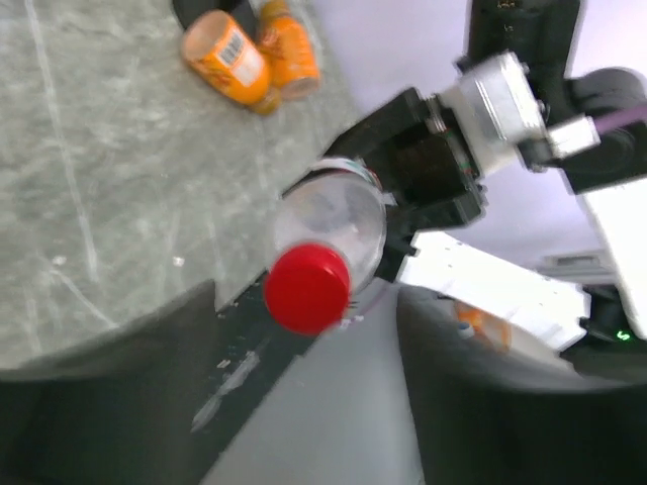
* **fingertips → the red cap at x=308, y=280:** 1.5 cm
